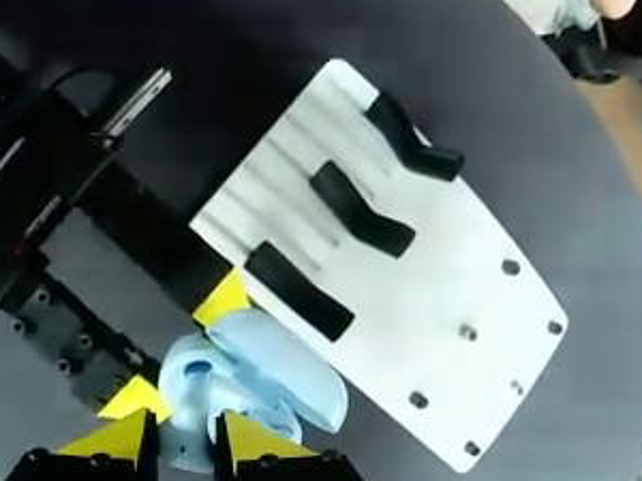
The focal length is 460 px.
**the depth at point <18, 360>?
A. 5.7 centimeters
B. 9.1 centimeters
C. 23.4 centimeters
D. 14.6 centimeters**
C

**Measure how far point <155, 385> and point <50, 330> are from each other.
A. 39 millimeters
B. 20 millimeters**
A

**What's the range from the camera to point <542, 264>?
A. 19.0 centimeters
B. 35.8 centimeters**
B

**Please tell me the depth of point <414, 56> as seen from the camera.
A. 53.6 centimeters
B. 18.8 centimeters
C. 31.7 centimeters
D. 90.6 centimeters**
C

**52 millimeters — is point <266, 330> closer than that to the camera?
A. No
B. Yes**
A

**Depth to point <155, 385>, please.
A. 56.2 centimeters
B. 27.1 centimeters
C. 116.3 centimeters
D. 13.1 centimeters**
D

